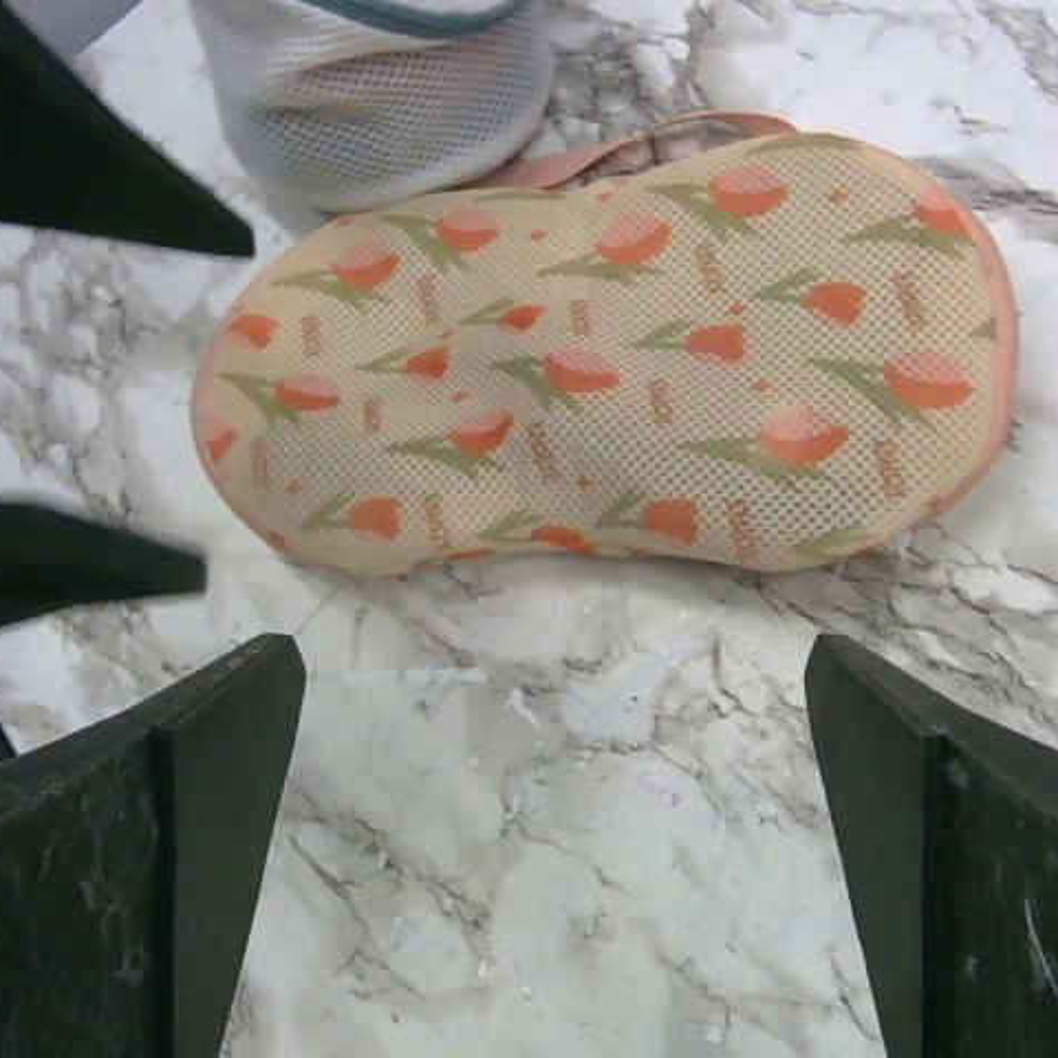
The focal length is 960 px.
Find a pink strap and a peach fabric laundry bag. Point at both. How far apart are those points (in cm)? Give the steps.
Pink strap: pixel (523, 170), depth ≈ 45.1 cm
Peach fabric laundry bag: pixel (671, 362), depth ≈ 35.3 cm
Gap across the image ≈ 12.5 cm
Depth gap = 45.1 - 35.3 = 9.8 cm
Total distance = sqrt(gap across the image^2 + depth gap^2) = sqrt(12.5^2 + 9.8^2) = 15.9 cm
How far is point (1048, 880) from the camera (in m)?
0.073
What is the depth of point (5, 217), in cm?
23.9
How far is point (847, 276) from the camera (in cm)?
34.5
